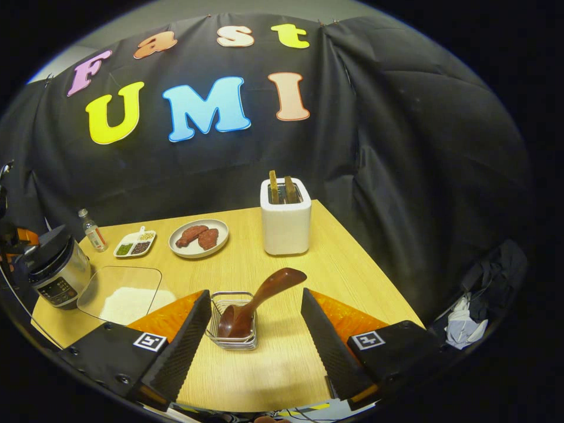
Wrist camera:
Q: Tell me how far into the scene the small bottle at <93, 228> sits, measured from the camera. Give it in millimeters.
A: About 426 millimeters.
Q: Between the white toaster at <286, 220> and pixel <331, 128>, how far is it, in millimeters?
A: About 681 millimeters.
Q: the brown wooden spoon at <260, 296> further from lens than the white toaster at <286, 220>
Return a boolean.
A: False
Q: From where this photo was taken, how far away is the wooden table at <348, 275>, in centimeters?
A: About 41.8 centimeters.
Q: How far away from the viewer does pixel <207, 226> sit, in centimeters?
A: About 63.0 centimeters.
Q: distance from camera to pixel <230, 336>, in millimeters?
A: About 214 millimeters.
